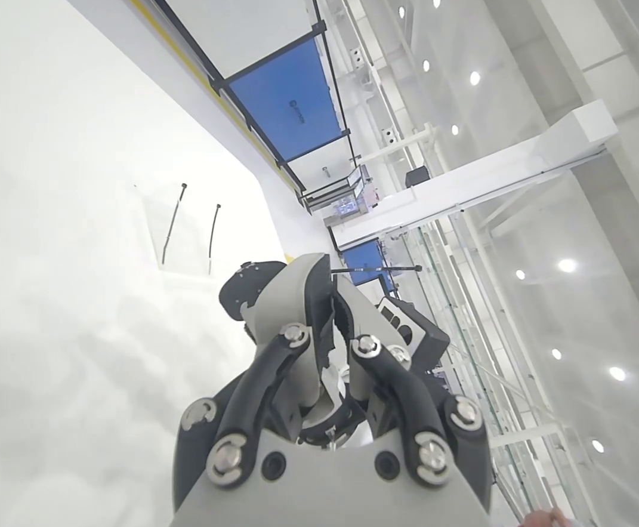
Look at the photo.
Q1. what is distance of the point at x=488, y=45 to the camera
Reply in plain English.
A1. Approximately 10 ft.

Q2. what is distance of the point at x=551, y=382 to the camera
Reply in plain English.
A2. Approximately 12 ft.

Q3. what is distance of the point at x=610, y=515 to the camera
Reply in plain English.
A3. Approximately 10 ft.

